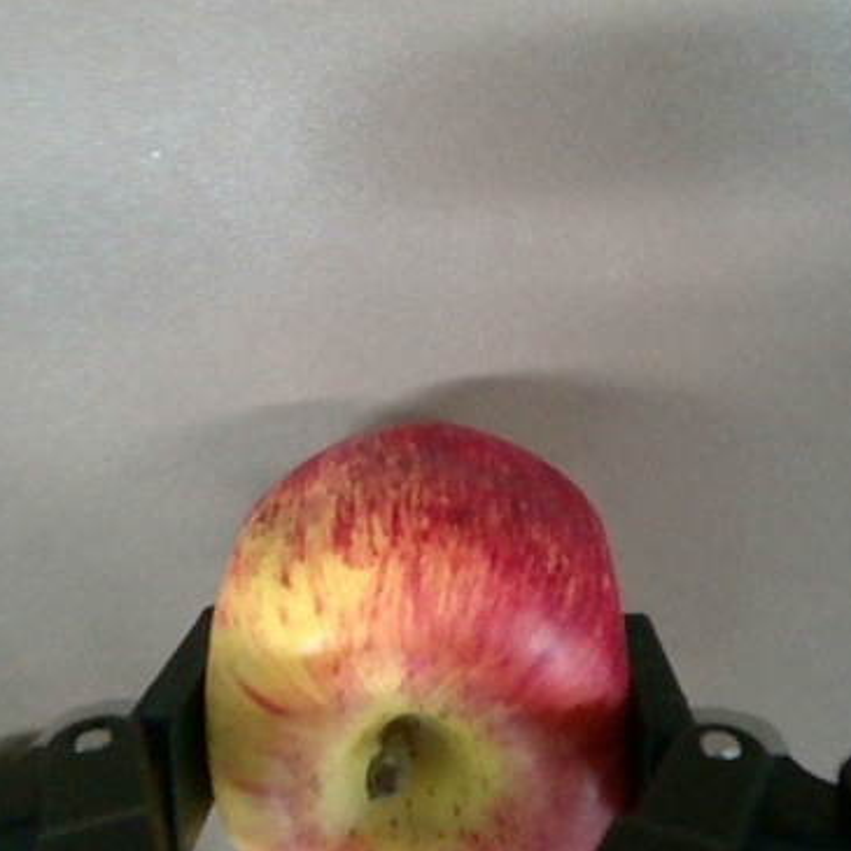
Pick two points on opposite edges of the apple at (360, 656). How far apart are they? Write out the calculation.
True size ≈ 6.0 cm
Edge pixels: (208, 656), (626, 656)
Size in pixels = 626 − 208 = 418 px
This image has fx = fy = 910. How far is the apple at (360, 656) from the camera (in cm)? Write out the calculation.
Depth = focal length × true size ÷ size in pixels = 910 × 6.0 ÷ 418 = 13.1 cm
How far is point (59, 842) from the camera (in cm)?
8.7
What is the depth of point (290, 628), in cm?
12.1
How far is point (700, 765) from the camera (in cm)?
10.9
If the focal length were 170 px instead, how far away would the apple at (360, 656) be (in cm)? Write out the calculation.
Depth = focal length × true size ÷ size in pixels = 170 × 6.0 ÷ 418 = 2.4 cm
